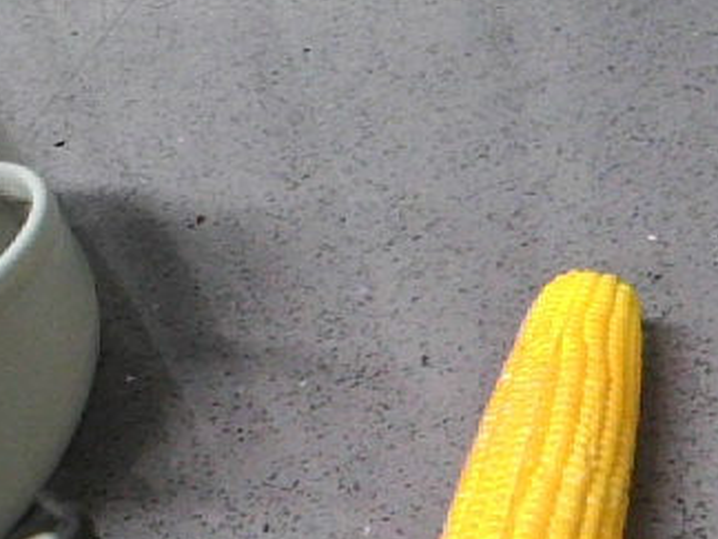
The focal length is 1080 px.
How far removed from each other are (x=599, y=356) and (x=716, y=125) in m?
0.186

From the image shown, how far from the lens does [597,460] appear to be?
0.315m

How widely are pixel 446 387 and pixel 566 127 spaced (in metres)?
0.161

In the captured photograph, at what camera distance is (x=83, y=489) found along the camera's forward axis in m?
0.408

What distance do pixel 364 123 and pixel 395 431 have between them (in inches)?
7.74

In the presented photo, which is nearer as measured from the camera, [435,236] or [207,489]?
[207,489]

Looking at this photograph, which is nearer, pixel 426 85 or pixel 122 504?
pixel 122 504

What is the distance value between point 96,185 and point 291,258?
0.419ft

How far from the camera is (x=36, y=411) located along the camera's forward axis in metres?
0.374

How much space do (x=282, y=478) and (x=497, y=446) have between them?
3.91 inches

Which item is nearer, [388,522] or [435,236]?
[388,522]

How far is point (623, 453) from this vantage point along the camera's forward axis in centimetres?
32.6

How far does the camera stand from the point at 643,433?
14.44 inches

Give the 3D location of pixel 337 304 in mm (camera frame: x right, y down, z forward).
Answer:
(-9, 15, 449)

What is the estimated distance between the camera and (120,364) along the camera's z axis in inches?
17.78

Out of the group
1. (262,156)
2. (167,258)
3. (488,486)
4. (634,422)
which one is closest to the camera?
(488,486)

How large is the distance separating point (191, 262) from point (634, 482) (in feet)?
0.742

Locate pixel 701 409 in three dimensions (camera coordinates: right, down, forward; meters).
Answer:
(0.119, 0.049, 0.369)

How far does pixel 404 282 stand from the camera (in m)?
0.450

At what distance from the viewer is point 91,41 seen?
2.154ft

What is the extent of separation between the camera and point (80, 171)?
22.00 inches

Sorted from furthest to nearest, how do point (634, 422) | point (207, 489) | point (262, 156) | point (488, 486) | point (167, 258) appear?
point (262, 156) → point (167, 258) → point (207, 489) → point (634, 422) → point (488, 486)

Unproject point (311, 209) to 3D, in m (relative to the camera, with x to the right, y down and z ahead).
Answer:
(-0.022, -0.027, 0.499)
